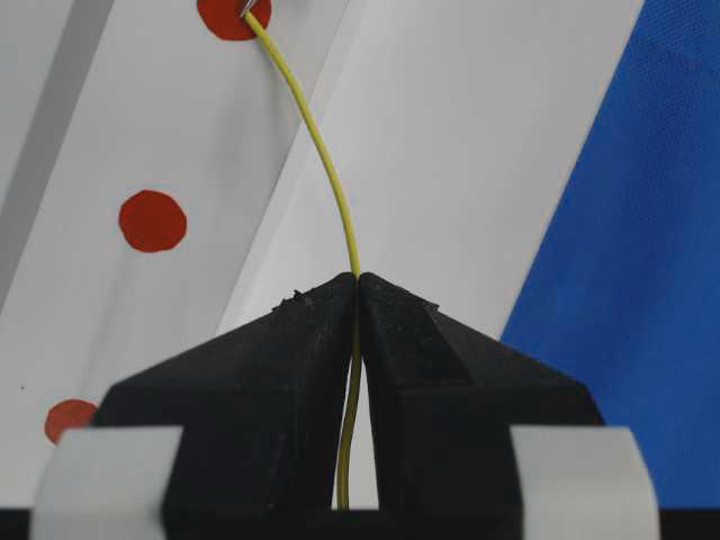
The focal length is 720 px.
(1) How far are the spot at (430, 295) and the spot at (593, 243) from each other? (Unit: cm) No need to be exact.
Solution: Roughly 6 centimeters
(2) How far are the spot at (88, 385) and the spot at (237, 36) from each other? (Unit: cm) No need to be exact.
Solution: Roughly 10 centimeters
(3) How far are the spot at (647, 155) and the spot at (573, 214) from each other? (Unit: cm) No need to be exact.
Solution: Roughly 3 centimeters
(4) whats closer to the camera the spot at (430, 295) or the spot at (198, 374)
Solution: The spot at (198, 374)
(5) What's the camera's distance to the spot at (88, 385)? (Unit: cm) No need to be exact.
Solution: Roughly 19 centimeters
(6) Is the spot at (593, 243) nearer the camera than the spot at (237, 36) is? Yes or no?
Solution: No
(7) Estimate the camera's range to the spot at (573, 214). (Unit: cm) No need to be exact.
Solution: Roughly 23 centimeters
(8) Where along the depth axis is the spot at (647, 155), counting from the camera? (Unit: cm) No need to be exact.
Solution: Roughly 23 centimeters
